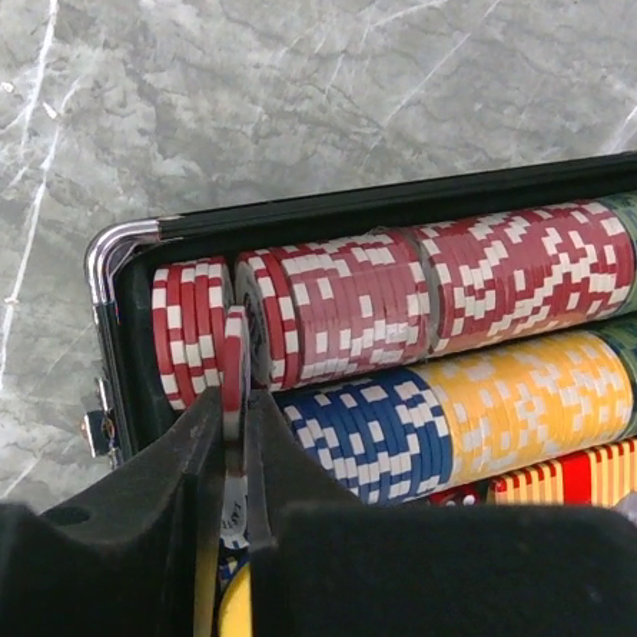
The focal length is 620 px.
estimated depth of the yellow disc at column 232, row 620 - 176 millimeters
